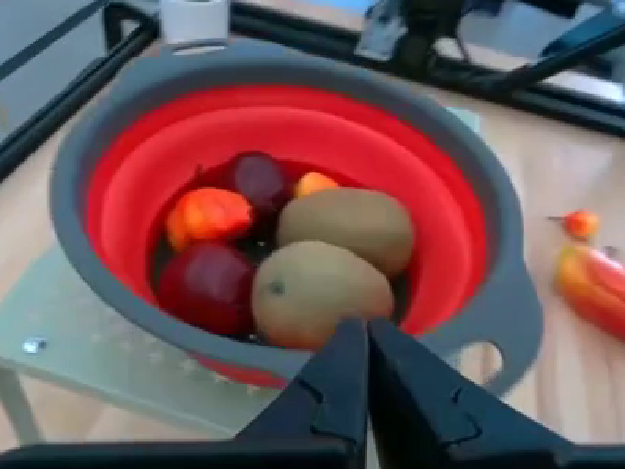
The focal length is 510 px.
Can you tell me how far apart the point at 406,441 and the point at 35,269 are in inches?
9.68

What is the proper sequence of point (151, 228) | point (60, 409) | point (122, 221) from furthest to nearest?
point (60, 409)
point (151, 228)
point (122, 221)

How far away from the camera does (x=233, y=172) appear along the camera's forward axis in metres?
0.27

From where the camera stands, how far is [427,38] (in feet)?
2.45

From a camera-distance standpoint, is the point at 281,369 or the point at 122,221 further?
the point at 122,221

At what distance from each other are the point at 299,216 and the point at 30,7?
2.78m

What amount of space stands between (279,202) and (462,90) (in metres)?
0.57

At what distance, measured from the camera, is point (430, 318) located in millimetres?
225

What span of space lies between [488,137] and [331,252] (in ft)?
1.82

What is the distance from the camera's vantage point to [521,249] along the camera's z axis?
0.21 metres

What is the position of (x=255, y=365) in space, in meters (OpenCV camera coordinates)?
(-0.017, 0.040, 0.155)

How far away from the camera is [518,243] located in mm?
209

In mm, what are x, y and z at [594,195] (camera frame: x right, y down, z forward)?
(356, -48, 640)

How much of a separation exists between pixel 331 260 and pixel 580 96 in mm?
733

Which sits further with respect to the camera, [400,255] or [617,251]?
[617,251]

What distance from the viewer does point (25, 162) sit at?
1.711 feet

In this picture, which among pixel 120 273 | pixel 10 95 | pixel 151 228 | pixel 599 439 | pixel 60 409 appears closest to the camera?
pixel 120 273

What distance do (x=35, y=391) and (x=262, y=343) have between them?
247 millimetres

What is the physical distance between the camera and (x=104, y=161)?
0.23 metres

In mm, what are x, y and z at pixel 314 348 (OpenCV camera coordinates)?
(1, 44, 197)

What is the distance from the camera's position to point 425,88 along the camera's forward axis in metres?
0.76

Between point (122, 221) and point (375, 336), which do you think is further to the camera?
point (122, 221)

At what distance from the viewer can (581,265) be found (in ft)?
1.60
